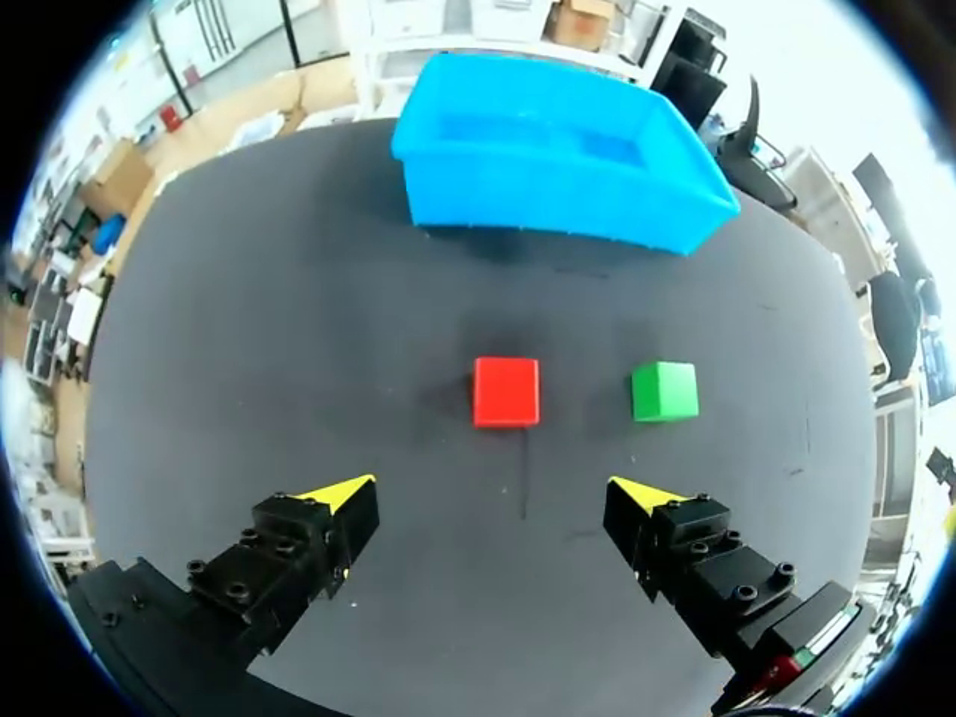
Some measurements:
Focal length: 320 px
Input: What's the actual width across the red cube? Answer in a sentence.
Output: From the image, the width of the red cube is estimated at 3.1 cm.
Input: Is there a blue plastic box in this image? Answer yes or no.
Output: Yes.
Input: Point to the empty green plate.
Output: No empty green plate in view, so I can't say.
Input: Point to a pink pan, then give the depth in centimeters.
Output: I can't spot any pink pan.
